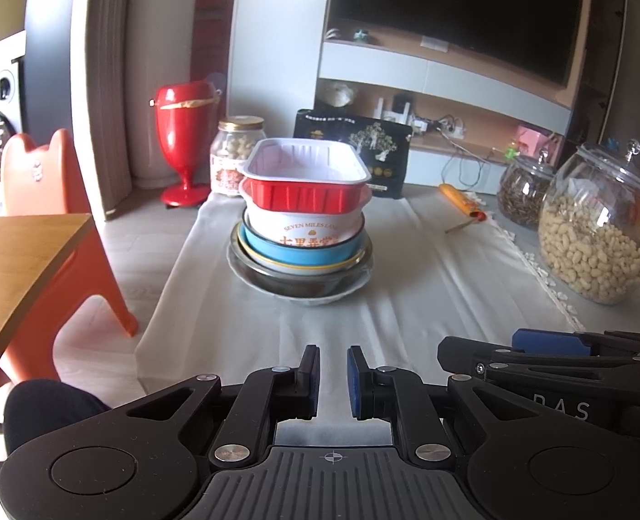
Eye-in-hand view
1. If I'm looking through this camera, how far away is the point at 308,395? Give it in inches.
About 3.8 in from the camera.
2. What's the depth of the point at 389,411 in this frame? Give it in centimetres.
It's 9.4 cm away.
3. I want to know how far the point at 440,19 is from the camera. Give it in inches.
Somewhere near 59.1 in.
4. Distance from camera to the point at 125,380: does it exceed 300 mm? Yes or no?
yes
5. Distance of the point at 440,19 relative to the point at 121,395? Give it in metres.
2.214 m
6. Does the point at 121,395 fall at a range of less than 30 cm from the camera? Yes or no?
no
